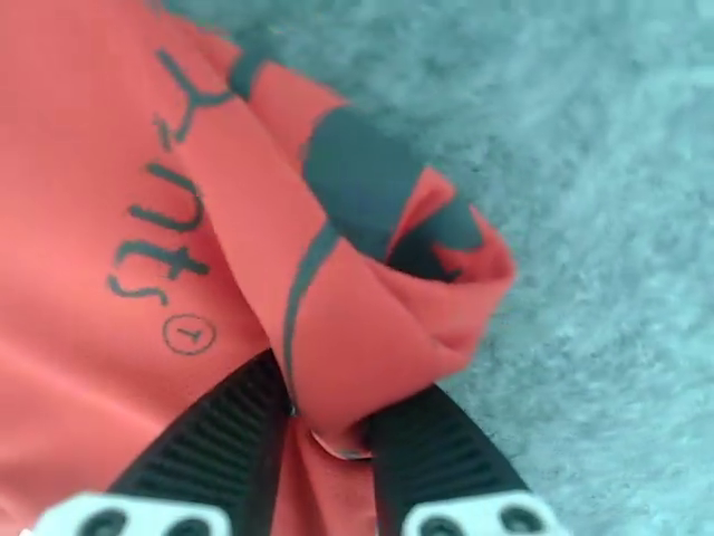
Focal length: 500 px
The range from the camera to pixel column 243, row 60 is ninety-four millimetres.
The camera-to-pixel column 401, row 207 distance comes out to one hundred millimetres.
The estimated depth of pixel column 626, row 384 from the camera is one hundred eighteen millimetres.
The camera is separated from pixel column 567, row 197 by one hundred two millimetres.
